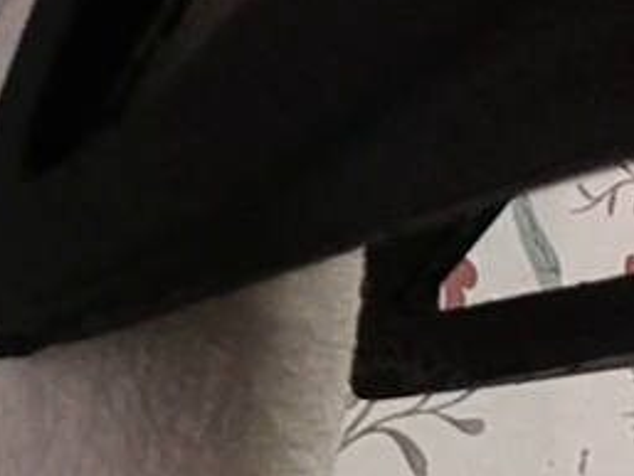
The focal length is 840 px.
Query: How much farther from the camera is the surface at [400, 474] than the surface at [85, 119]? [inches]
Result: About 2.9 inches.
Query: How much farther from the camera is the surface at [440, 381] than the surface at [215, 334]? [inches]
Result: About 1.1 inches.
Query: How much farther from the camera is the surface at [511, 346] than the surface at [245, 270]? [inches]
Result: About 1.8 inches.
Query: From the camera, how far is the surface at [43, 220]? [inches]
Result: About 2.5 inches.
